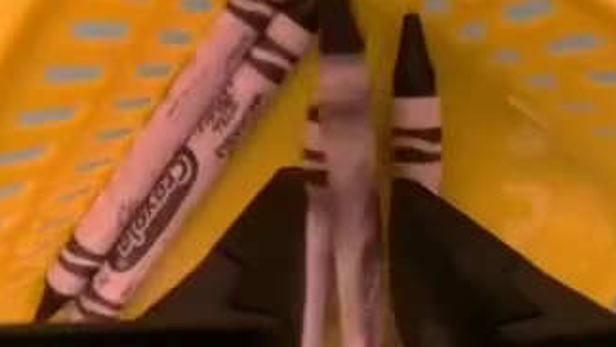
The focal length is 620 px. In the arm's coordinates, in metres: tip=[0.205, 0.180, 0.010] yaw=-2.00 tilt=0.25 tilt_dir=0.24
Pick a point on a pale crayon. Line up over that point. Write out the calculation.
Pale crayon: at (344, 229)
Where the gripper would land: (354, 207)
Error right in the image ~ -0.001 m
Error up in the image ~ 0.000 m
Image right, in the arm's axes = (cos(yaw), sin(yaw)) = (cos(-2.00), sin(-2.00)) = (-0.416, -0.909)
Image up, in the arm's axes = (-sin(yaw), cos(yaw)) = (0.909, -0.416)
Move = error right * image right + error up * image up = -0.001 * (-0.416, -0.909) + 0.000 * (0.909, -0.416) = (0.000, 0.001) m
Goal = tip + move = (0.205, 0.180) + (0.000, 0.001) = (0.205, 0.181) m
Distance to move = sqrt(0.000**2 + 0.001**2) = 0.001 m
Lined up before the move (within 0.02 m)? 0.001 < 0.02, so yes
